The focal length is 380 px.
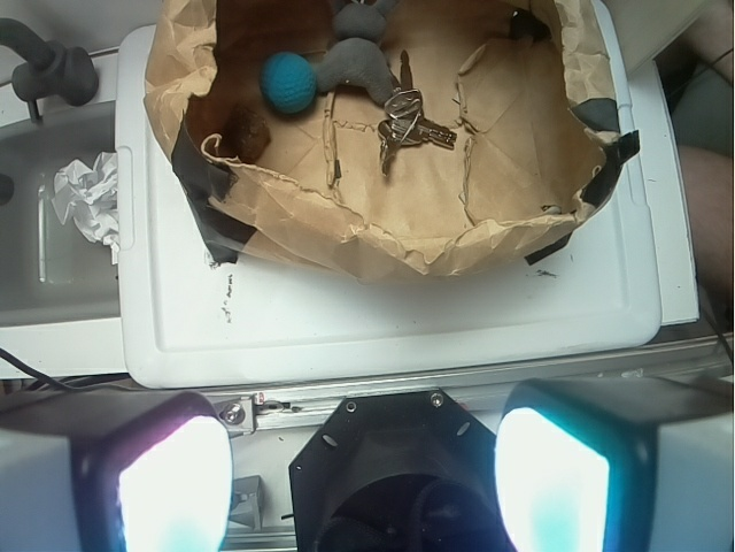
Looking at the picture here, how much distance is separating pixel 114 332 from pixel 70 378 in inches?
2.25

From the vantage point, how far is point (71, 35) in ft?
0.970

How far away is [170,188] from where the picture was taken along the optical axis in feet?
0.947

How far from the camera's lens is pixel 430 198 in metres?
0.285

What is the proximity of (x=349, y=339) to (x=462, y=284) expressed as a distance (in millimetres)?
93

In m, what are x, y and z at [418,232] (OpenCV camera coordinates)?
(0.052, -0.036, 0.284)

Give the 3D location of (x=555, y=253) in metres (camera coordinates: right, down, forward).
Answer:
(0.156, -0.021, 0.282)

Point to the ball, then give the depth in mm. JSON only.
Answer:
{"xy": [287, 84], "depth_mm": 255}

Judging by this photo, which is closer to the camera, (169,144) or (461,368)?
(169,144)

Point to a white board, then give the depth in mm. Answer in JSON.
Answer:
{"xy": [379, 327], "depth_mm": 279}

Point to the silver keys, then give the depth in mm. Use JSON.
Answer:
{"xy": [405, 125], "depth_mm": 284}

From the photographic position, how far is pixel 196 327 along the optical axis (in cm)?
28.2

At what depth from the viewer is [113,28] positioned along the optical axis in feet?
0.982

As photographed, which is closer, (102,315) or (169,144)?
(169,144)

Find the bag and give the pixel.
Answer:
(379, 237)

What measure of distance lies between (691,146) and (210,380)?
541 mm

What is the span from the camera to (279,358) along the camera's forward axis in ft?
0.916

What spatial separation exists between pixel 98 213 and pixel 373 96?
0.252 m

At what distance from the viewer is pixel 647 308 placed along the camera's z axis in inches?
10.97

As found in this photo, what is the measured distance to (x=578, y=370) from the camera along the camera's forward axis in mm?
281
